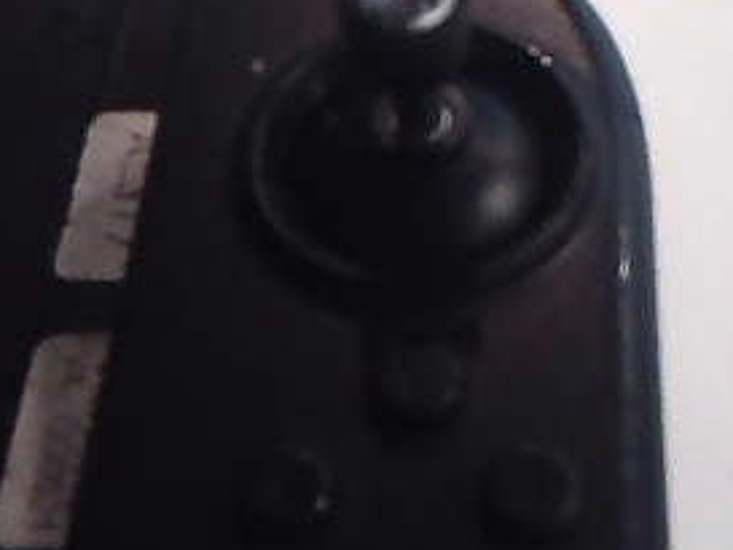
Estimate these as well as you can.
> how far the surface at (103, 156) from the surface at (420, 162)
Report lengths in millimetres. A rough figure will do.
~37 mm
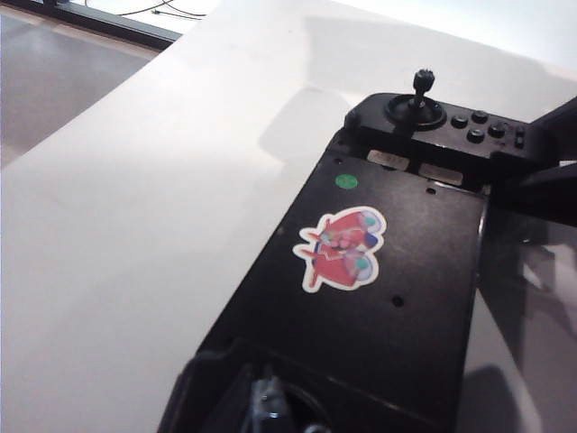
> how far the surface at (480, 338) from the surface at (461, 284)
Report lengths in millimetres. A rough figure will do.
~36 mm
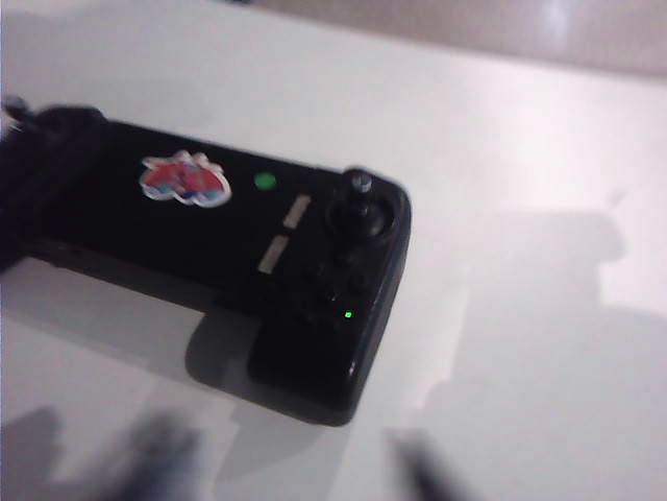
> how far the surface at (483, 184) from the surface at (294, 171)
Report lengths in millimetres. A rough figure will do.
~102 mm
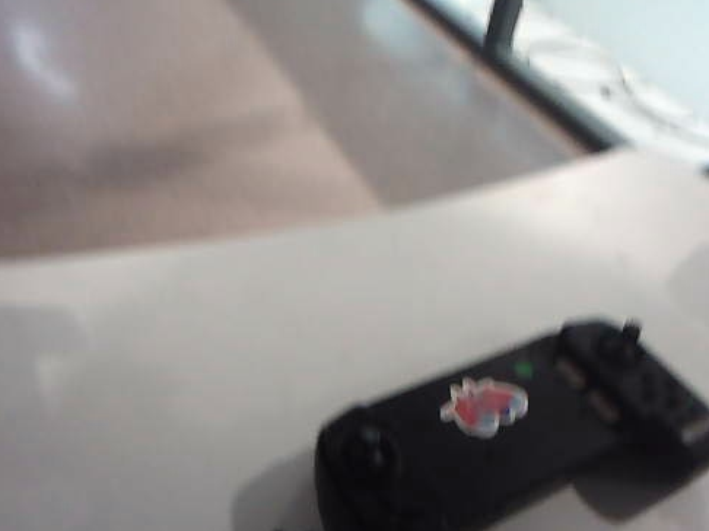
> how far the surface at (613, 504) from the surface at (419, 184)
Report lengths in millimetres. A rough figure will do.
~1445 mm
